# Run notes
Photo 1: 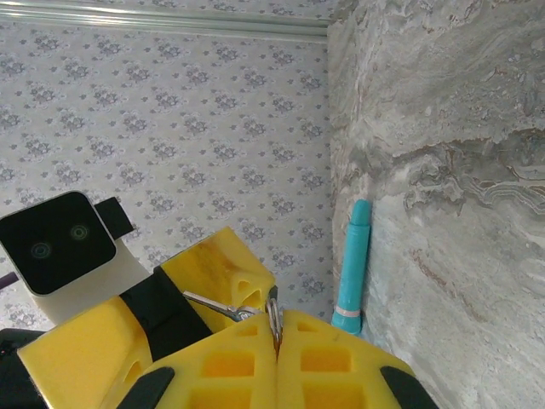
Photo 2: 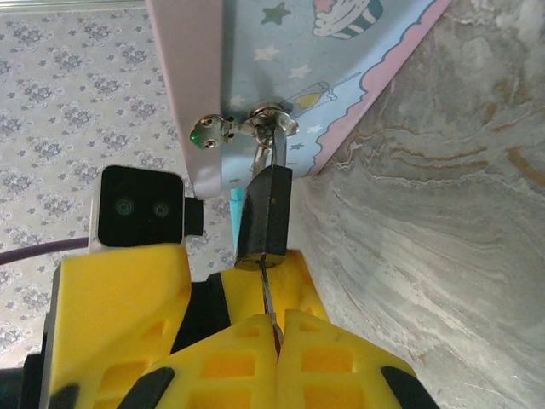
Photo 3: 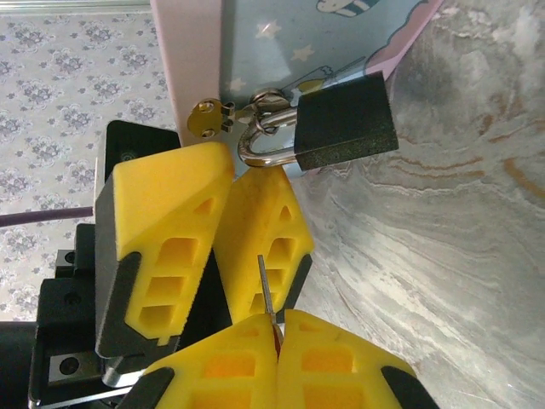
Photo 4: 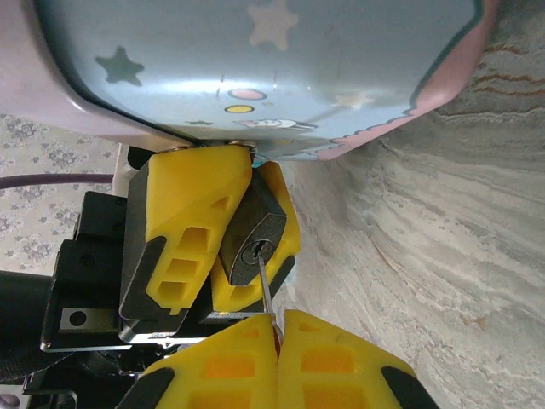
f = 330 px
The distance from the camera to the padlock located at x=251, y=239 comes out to 9.7 cm.
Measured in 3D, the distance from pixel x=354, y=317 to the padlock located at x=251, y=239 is 15.2 cm.
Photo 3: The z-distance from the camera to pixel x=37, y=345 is 11.7 cm.
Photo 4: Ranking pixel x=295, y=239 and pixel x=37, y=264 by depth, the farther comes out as pixel x=37, y=264.
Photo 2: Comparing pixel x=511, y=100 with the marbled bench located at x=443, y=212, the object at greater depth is the marbled bench located at x=443, y=212.
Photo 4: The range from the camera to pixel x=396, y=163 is 15.4 cm.
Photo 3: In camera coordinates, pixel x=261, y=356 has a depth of 6.8 cm.
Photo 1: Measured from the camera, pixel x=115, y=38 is 68.4 cm away.
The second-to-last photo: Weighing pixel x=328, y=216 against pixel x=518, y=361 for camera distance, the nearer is pixel x=518, y=361.
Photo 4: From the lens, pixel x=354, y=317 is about 22.0 cm away.
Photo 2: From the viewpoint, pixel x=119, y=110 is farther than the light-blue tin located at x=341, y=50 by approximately 56.5 cm.
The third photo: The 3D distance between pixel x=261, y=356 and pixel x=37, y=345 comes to 9.7 cm.
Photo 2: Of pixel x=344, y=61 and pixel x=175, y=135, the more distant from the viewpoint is pixel x=175, y=135.
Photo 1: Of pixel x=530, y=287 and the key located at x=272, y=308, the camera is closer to the key located at x=272, y=308.
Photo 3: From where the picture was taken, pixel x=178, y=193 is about 8.3 cm away.
